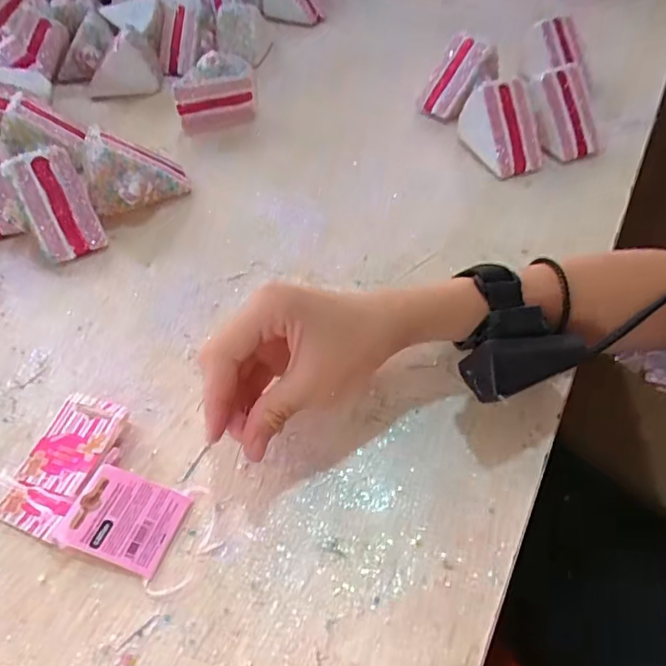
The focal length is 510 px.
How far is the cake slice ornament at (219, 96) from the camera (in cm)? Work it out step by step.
Endpoints: (172, 91), (256, 91)
Actual size ≈ 9.0 cm
Apparent size = 256 - 172 = 84 px
Depth = focal length × actual size / apparent size = 510 × 9.0 / 84 = 54.6 cm
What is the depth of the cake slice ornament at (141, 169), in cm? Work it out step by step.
Endpoints: (84, 178), (189, 178)
Actual size ≈ 9.3 cm
Apparent size = 189 - 84 = 105 px
Depth = focal length × actual size / apparent size = 510 × 9.3 / 105 = 45.2 cm
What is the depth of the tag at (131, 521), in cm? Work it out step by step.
Endpoints: (75, 500), (172, 540)
Actual size ≈ 5.7 cm
Apparent size = √((172 - 75)² + (540 - 500)²) = 105 px
Depth = focal length × actual size / apparent size = 510 × 5.7 / 105 = 27.7 cm
